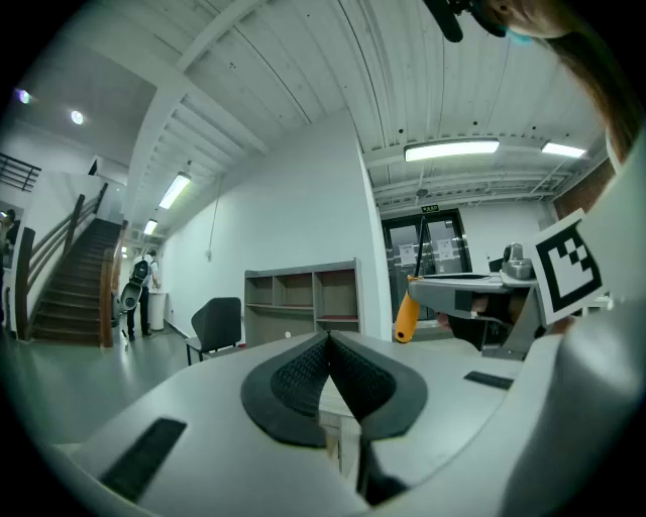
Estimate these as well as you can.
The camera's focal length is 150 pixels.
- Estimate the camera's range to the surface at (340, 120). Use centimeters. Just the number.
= 117.8
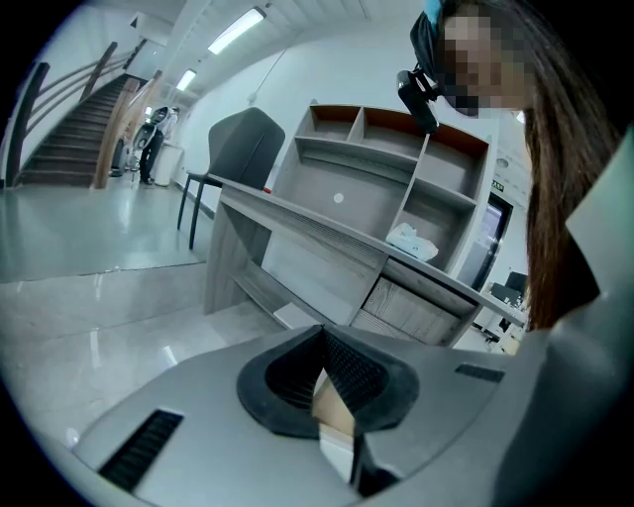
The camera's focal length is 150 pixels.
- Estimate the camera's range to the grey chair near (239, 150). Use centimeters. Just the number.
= 59.7
